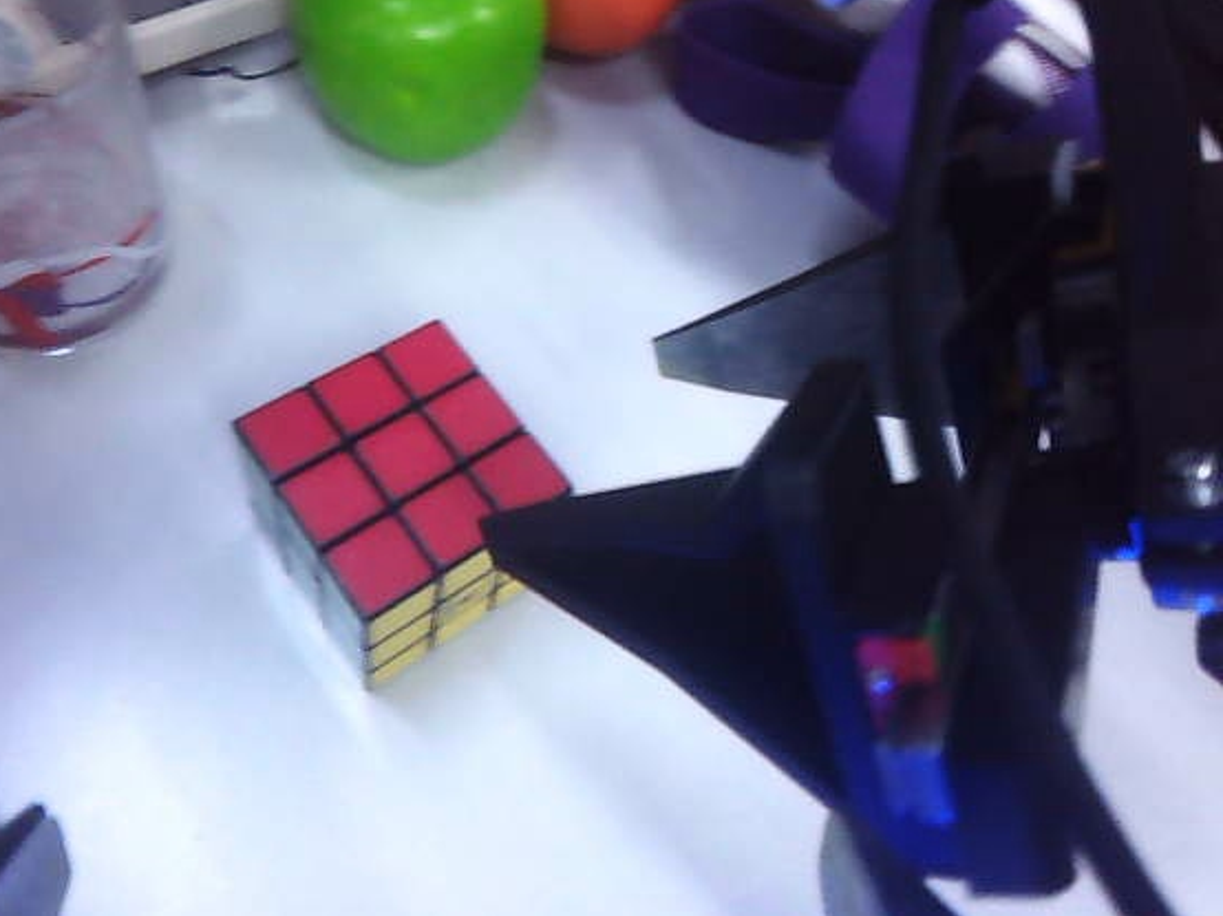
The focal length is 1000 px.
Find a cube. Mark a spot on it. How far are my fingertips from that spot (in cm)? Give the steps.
Where the fingertips would meet: pixel (437, 821), depth ≈ 9.5 cm
Cube: pixel (376, 462), depth ≈ 22.6 cm
Forward = object depth - fingertip depth = 22.6 - 9.5 = 13.1 cm
Right of the fingertips ≈ -2.7 cm
Down from the fingertips ≈ -2.8 cm
Straight-line distance = sqrt(forward^2 + right^2 + down^2) = sqrt(13.1^2 + (-2.7)^2 + (-2.8)^2) = 13.7 cm
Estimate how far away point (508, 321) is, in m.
0.320
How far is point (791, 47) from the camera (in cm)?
34.8
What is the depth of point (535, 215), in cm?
34.4
